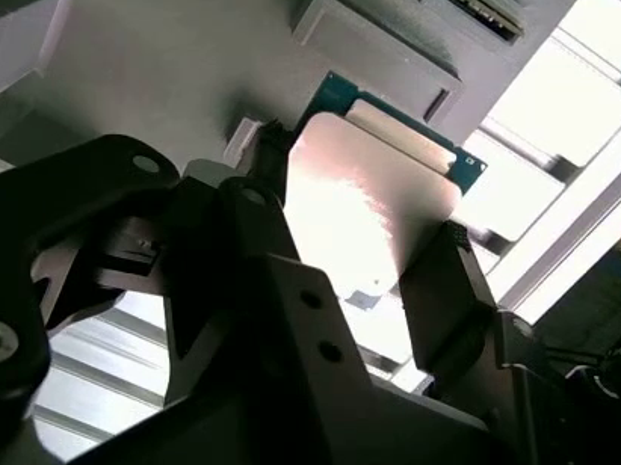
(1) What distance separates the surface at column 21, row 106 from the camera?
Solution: Approximately 21.2 cm.
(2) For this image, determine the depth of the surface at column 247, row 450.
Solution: Approximately 7.0 cm.
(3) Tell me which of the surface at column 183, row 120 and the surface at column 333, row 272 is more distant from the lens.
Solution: The surface at column 183, row 120.
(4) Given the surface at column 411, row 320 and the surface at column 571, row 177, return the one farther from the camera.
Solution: The surface at column 571, row 177.
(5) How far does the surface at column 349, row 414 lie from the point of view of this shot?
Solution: Approximately 7.1 cm.
